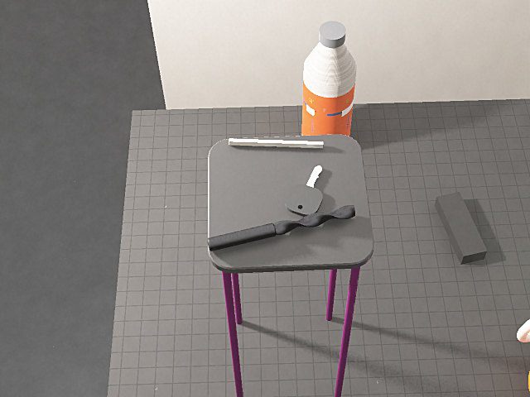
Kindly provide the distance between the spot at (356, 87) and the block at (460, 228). Around 0.644 m
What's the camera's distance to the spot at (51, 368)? Around 1.753 m
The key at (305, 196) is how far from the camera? Around 0.660 m
